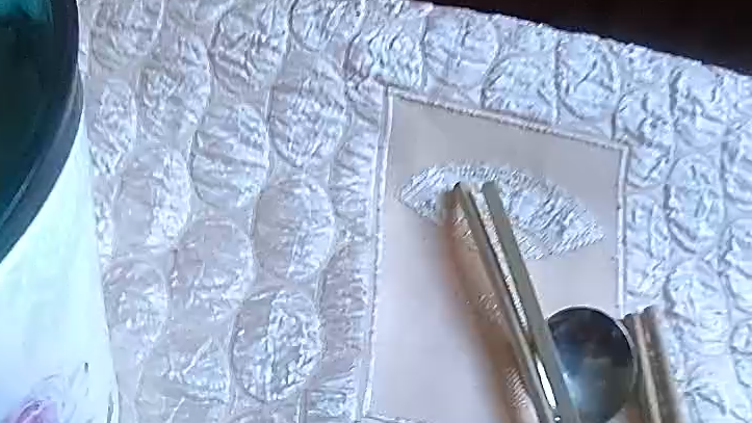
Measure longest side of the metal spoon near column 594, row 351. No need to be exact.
4 centimetres
